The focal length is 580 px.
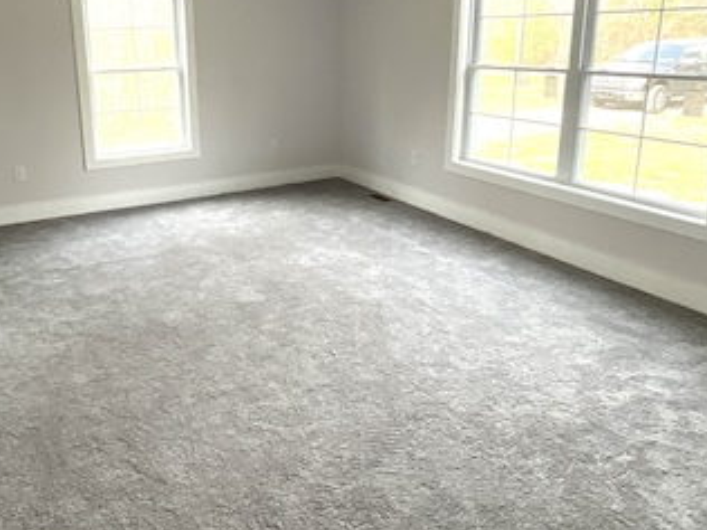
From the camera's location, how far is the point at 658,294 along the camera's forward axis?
12.3 feet

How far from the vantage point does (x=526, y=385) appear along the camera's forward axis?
2816mm

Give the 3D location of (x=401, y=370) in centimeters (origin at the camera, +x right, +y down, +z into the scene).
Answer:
(18, 45, 286)

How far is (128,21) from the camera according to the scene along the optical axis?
4447 mm

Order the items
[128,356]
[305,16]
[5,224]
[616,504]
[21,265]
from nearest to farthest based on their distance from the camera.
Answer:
1. [616,504]
2. [128,356]
3. [21,265]
4. [5,224]
5. [305,16]

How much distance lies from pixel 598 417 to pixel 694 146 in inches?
67.0

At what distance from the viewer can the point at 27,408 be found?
7.80 ft

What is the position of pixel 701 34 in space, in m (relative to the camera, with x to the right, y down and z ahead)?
(1.78, -1.24, 3.25)

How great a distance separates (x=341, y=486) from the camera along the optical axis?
2156 millimetres

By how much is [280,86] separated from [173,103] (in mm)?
1082

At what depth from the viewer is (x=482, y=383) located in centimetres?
281

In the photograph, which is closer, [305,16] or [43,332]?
[43,332]

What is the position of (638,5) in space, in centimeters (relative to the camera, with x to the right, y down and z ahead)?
(160, -151, 345)

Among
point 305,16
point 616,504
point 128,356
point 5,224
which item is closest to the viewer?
point 616,504

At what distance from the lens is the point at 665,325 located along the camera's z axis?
3.41 meters

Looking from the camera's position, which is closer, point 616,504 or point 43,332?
point 616,504

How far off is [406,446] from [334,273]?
1585mm

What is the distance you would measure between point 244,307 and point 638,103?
2555mm

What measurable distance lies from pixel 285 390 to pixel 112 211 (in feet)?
9.82

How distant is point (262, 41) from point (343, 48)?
2.81 feet

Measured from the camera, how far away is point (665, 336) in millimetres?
3303

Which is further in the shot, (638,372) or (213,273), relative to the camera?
(213,273)

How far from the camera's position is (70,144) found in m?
4.46
